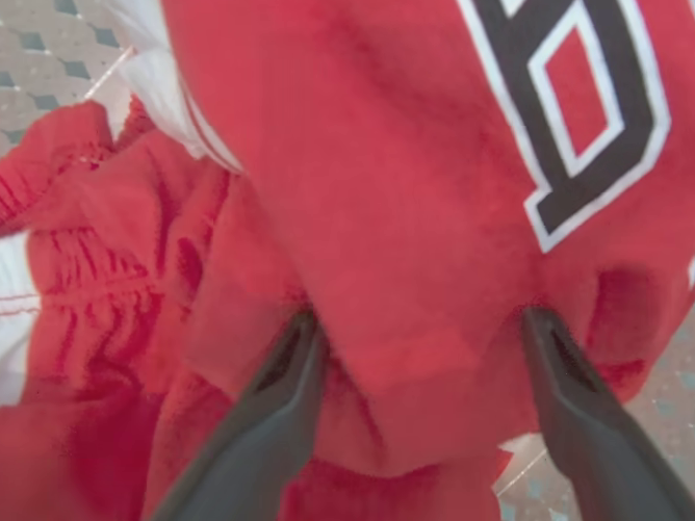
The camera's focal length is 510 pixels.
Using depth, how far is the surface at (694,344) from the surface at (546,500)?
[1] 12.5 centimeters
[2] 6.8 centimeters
2
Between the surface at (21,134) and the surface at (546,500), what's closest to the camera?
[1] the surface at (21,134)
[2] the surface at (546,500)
2
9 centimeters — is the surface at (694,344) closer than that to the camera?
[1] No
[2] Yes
1
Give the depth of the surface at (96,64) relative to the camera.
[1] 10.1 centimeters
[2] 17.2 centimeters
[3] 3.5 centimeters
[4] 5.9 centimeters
2
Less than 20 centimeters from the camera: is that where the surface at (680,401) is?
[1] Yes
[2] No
1
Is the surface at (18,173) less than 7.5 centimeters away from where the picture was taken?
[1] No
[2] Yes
1
